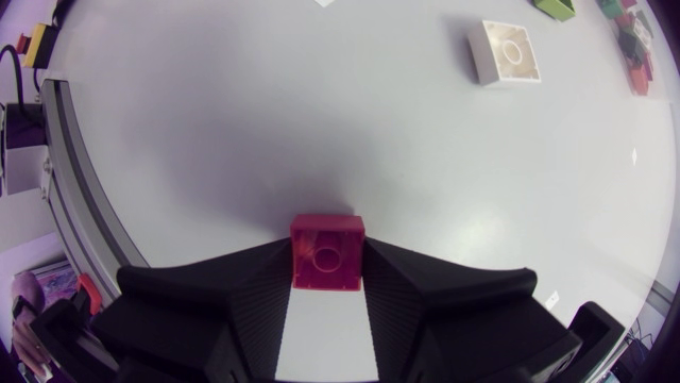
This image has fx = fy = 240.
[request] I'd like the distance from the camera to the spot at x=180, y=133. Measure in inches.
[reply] 4.8 in
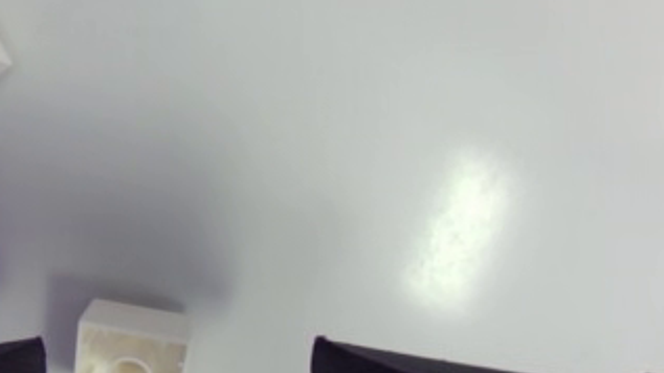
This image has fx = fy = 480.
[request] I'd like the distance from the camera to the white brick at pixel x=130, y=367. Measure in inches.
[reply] 4.5 in
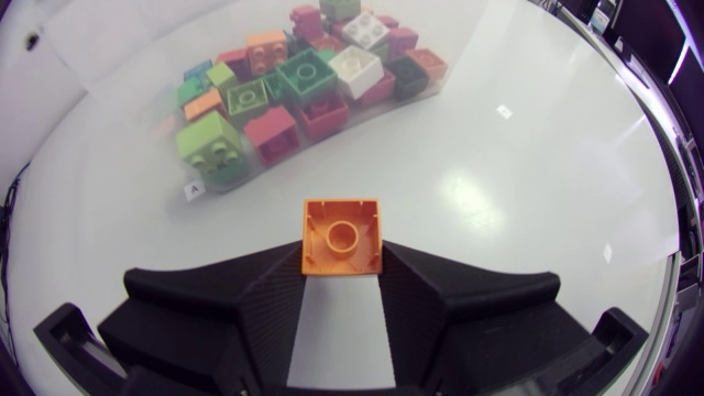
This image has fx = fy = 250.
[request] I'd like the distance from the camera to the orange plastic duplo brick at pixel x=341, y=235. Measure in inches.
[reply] 4.1 in
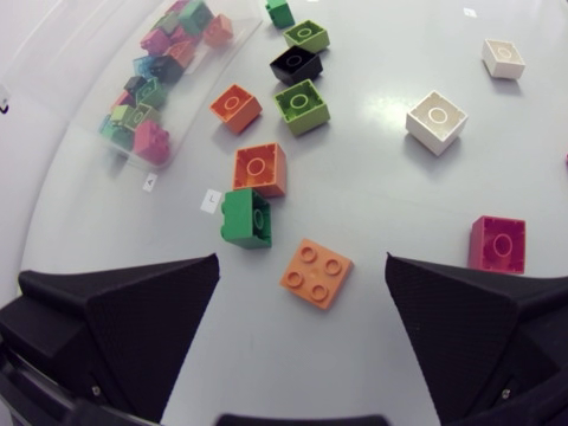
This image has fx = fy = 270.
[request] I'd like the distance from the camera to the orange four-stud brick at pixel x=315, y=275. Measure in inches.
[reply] 5.8 in
